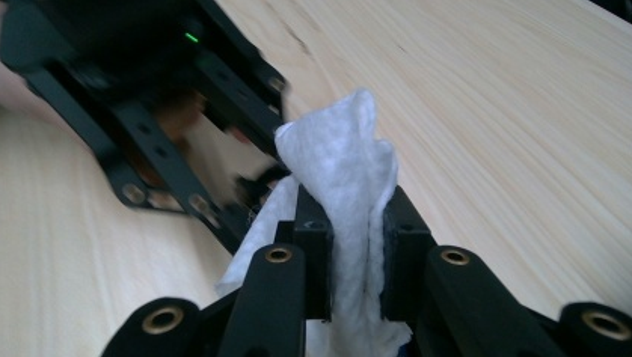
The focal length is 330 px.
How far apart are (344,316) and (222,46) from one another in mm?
119

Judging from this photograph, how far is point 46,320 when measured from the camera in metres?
0.153

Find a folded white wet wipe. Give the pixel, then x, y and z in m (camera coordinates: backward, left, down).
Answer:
(338,172), at (-0.085, -0.006, -0.002)

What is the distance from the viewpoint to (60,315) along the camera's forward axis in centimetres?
15.4

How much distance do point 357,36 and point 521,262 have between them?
8.94 inches

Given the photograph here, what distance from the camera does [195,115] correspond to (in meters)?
0.174

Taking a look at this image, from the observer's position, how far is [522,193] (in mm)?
212

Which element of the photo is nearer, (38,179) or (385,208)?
(385,208)

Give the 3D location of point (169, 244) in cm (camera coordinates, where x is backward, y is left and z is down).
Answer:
(-17.8, 8.0, 3.6)

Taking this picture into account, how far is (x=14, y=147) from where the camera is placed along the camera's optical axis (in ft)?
0.681

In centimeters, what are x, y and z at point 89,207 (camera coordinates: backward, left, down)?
(-18.7, 13.0, 1.7)

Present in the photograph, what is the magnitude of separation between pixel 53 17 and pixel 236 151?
0.413ft

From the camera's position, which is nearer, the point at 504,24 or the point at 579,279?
the point at 579,279

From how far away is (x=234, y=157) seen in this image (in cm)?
21.4

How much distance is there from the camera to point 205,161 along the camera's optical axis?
211 mm

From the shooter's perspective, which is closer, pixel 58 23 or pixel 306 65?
pixel 58 23

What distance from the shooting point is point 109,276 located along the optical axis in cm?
16.6

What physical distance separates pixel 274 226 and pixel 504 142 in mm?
209
